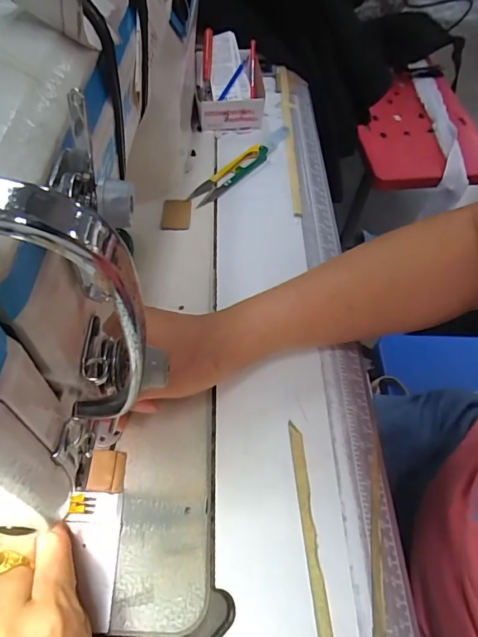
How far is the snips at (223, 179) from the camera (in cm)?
43.8
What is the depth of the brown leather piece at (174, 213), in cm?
41.0
